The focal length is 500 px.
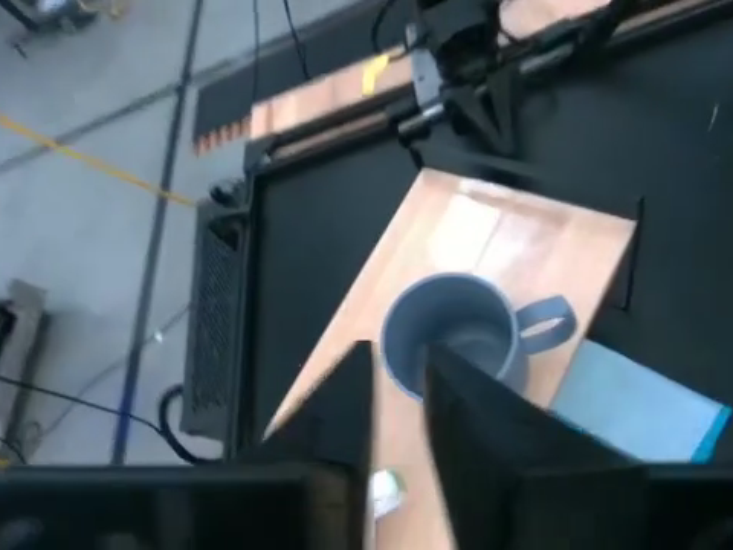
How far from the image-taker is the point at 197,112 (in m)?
2.53

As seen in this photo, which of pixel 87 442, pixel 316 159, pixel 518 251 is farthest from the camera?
pixel 87 442

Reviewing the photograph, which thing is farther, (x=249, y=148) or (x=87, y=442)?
(x=87, y=442)

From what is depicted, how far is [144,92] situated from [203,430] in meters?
2.57

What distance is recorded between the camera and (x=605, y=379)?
0.47 metres

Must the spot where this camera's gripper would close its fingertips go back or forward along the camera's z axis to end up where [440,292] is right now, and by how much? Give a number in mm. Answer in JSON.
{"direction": "forward", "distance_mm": 226}

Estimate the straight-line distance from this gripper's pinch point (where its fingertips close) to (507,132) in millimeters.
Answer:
393

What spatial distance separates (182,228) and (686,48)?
201.3 centimetres

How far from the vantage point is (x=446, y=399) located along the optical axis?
0.08m

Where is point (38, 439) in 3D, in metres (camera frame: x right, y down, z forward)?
(-1.361, 0.682, 1.990)

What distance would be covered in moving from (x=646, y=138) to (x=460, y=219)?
0.959 feet

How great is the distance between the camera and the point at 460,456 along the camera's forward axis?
0.258ft

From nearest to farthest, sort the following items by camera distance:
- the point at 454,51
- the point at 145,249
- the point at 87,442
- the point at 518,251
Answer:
the point at 518,251 < the point at 454,51 < the point at 87,442 < the point at 145,249

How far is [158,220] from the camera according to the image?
7.556 ft

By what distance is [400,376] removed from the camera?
1.080ft

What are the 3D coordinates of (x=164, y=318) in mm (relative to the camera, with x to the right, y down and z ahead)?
(-833, 179, 2005)

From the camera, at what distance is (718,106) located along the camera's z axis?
1.849 feet

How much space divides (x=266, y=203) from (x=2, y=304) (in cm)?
195.9

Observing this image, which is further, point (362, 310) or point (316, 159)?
point (316, 159)

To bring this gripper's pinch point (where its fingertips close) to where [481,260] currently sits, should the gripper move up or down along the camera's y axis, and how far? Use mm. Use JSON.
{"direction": "up", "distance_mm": 33}

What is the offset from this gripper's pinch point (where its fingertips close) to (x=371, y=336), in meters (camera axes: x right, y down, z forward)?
(-0.003, 0.034, 0.324)

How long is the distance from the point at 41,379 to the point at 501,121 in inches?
93.33

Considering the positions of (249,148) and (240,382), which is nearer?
(240,382)

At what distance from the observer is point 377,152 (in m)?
0.74

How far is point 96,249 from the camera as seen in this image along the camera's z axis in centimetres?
239.8

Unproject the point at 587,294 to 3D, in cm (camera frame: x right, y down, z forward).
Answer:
(16.7, 1.5, 37.9)

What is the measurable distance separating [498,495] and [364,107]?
0.77m
